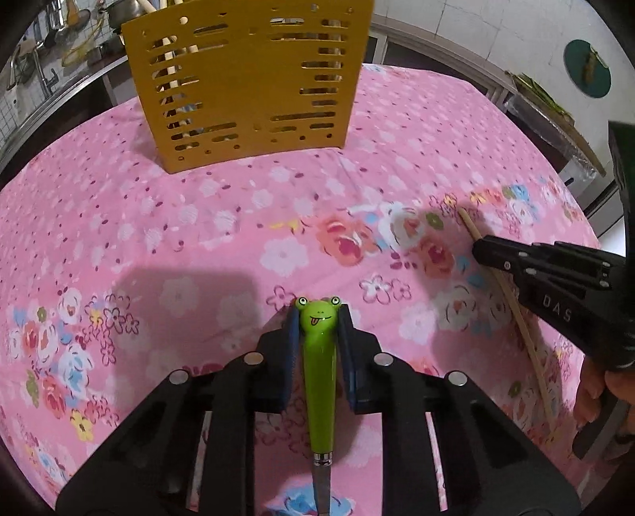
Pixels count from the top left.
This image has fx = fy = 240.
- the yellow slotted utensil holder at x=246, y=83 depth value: 124 mm
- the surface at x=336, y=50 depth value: 119 mm
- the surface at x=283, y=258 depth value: 140 mm
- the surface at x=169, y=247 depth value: 134 mm
